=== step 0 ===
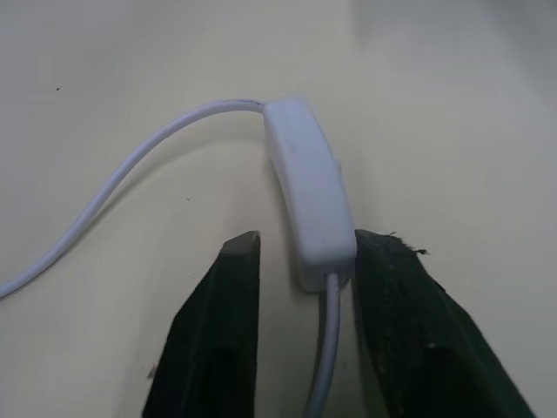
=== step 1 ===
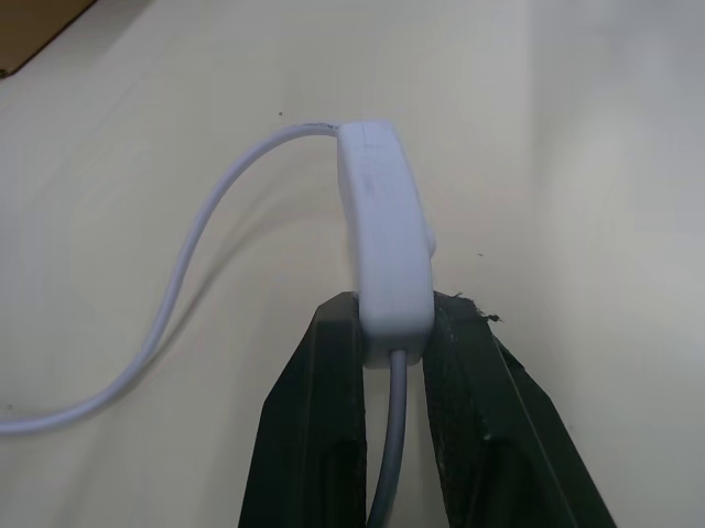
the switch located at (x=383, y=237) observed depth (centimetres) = 8.5
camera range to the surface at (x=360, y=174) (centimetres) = 9.4
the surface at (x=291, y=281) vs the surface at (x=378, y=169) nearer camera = surface at (x=378, y=169)
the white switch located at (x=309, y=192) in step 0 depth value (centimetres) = 9.2
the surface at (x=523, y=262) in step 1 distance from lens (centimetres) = 12.7
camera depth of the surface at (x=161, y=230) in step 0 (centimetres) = 12.0
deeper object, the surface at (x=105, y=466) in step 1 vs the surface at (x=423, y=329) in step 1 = surface at (x=105, y=466) in step 1
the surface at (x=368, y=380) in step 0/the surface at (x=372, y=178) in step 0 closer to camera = surface at (x=368, y=380) in step 0
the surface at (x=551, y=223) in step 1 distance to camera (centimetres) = 13.2
